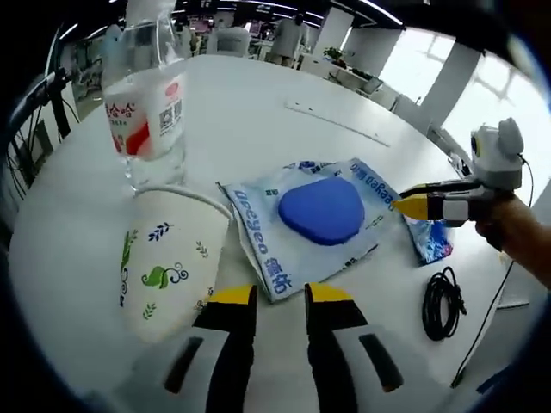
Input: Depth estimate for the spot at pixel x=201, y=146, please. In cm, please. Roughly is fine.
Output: 20
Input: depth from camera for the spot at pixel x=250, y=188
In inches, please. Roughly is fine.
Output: 7
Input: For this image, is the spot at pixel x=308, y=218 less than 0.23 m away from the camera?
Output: Yep
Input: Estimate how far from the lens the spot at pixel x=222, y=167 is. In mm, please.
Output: 193
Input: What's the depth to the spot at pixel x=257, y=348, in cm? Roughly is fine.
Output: 10
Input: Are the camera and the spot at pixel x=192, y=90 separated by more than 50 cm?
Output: Nope
